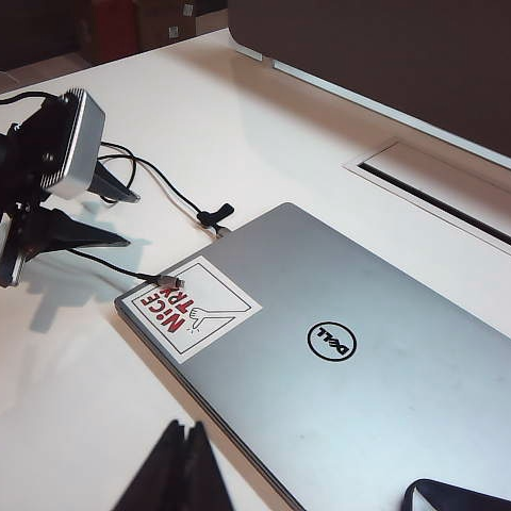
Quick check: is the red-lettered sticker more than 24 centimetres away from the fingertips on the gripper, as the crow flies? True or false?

True

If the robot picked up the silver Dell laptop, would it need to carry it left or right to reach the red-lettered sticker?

Left

